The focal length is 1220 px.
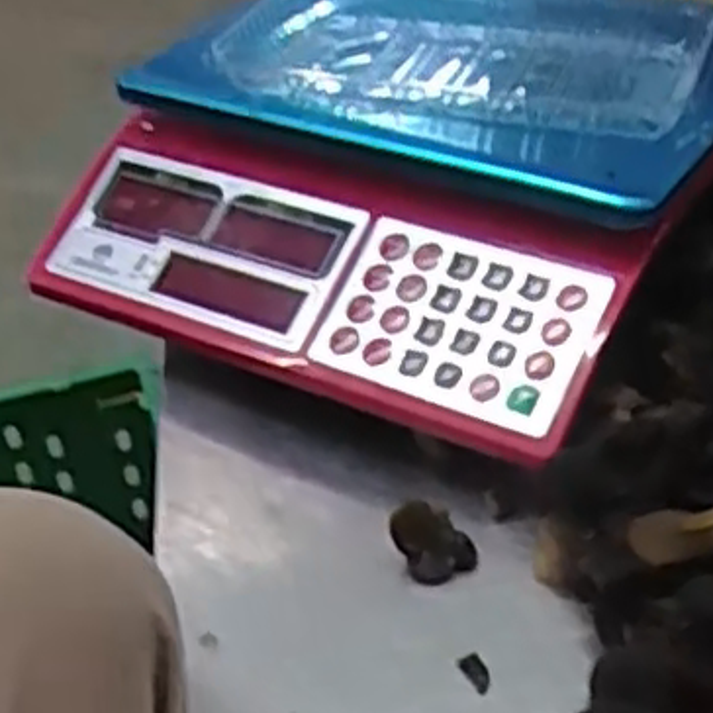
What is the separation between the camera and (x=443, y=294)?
0.54m

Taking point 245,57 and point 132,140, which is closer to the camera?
point 245,57

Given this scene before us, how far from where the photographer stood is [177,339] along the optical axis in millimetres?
583

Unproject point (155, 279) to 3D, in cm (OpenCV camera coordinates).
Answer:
(-9.7, -3.7, 59.7)

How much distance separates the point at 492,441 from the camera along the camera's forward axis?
0.51 metres

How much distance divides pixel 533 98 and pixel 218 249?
165 mm

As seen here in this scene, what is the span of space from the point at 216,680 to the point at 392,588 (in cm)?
8.0

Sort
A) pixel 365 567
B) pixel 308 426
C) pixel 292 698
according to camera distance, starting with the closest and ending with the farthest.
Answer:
1. pixel 292 698
2. pixel 365 567
3. pixel 308 426

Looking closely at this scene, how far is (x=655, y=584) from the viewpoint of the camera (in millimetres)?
447

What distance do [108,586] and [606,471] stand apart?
20.6cm

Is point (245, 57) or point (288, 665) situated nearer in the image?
point (288, 665)

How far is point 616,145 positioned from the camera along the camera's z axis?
0.52m

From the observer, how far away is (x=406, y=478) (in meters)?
0.53

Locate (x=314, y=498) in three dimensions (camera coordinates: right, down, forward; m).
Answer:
(-0.019, 0.063, 0.542)

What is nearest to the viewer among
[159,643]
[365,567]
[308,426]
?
[159,643]

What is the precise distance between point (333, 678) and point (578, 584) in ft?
0.33

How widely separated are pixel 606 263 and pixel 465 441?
3.77 inches

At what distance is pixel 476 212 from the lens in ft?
1.78

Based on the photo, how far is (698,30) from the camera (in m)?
0.57

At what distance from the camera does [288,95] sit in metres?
0.59

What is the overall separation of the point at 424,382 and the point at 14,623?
0.23 m

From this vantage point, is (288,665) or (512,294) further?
(512,294)

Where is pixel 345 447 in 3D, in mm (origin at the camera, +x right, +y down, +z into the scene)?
(-5, 41, 551)
